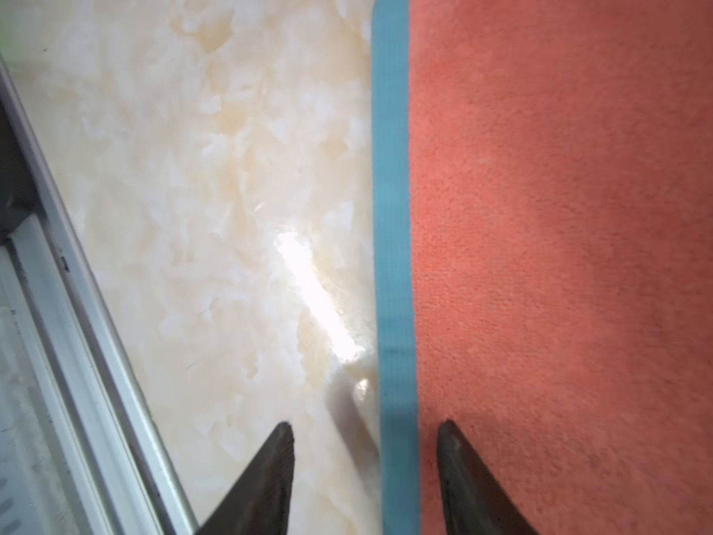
From the camera, how far is pixel column 100, row 504? Answer in cm. -> 15.0 cm.
From the camera, how far is pixel column 259, row 397? Answer in cm. -> 12.6 cm.
From the camera, how far is pixel column 515, row 281? Answer in cm. -> 9.6 cm.
From the camera, how far is pixel column 11, row 20? Answer in cm. -> 17.4 cm.
From the camera, how far is pixel column 595, row 458? Answer in cm. -> 8.9 cm.
From the camera, how far is pixel column 586, row 318? Answer in cm. -> 9.1 cm.
